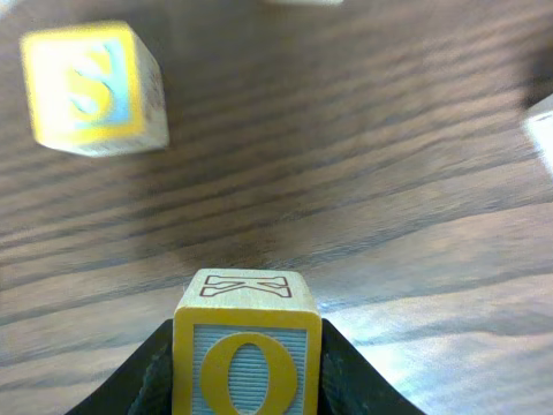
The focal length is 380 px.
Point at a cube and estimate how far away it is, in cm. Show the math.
Location: (247, 317)
Edge pixels: (173, 341), (320, 341)
Size in the image = 320 - 173 = 147 px
True size: about 3.0 cm
Depth = focal length * true size / size in the image = 380 * 3.0 / 147 = 7.8 cm
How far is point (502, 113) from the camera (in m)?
0.128
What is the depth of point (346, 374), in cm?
6.8
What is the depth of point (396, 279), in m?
0.131
